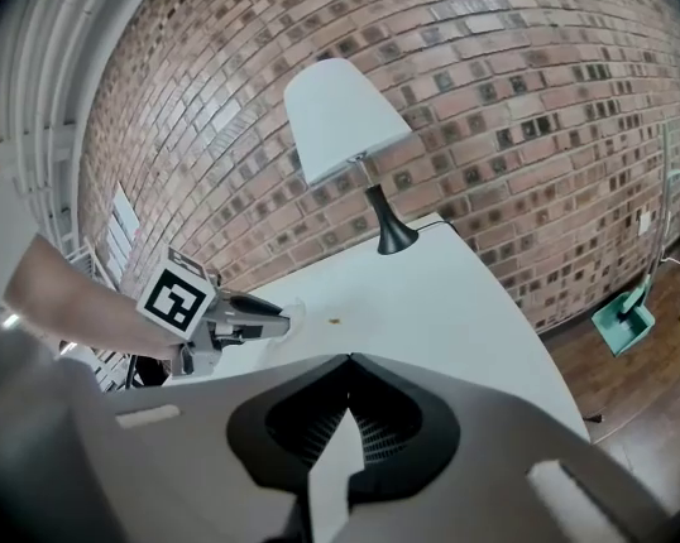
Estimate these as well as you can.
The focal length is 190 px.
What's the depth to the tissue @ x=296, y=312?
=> In camera coordinates, the tissue @ x=296, y=312 has a depth of 28.0 centimeters.
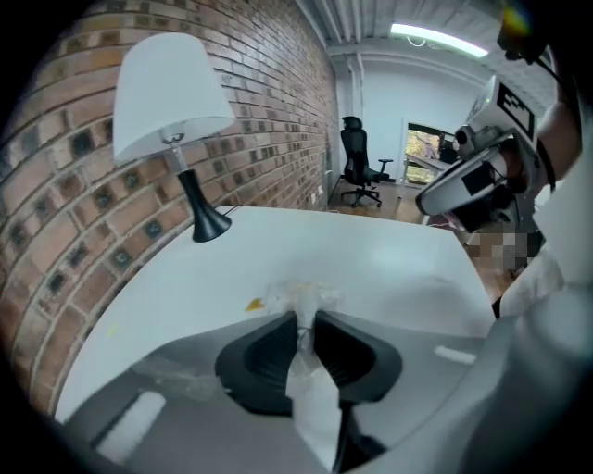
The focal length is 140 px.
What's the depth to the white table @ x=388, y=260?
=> In camera coordinates, the white table @ x=388, y=260 has a depth of 17.3 centimeters.
